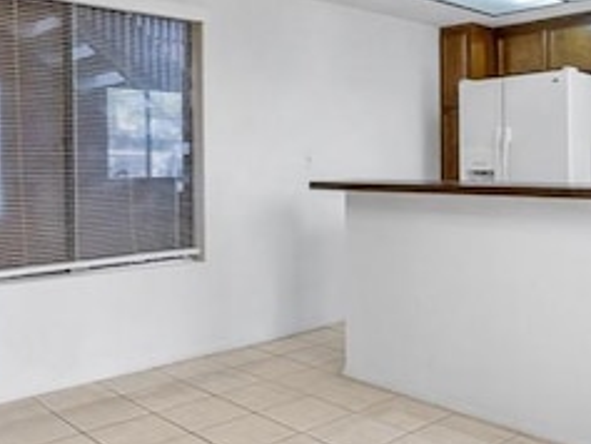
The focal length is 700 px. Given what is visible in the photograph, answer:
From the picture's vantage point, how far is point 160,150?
425cm

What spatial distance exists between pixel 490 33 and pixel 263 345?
320cm

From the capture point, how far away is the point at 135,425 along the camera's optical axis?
3333 millimetres

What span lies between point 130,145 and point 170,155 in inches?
11.3

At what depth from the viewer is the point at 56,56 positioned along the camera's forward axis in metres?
3.75

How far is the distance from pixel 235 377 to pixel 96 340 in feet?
2.57

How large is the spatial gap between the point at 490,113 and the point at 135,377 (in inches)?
123

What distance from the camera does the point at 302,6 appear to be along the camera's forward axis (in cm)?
480

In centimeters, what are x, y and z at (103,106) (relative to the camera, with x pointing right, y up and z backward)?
(-106, 67, -395)

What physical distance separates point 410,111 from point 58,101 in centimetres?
293

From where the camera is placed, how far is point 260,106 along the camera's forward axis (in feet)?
15.1

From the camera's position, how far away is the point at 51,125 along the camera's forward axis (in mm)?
3764

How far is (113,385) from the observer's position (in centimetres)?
392

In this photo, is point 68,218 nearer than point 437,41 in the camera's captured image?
Yes

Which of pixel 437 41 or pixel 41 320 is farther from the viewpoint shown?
pixel 437 41

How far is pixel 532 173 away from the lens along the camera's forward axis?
488 centimetres

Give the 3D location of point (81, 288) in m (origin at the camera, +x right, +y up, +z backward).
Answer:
(-1.13, -0.33, -3.90)

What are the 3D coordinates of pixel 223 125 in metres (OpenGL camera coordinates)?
(-0.44, 0.63, -4.41)

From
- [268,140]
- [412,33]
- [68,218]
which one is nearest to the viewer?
[68,218]

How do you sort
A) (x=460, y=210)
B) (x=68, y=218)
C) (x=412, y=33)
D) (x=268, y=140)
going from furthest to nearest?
(x=412, y=33) > (x=268, y=140) > (x=68, y=218) > (x=460, y=210)

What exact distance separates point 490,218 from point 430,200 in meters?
0.37

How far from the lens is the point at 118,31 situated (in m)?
3.97

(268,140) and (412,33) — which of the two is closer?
(268,140)
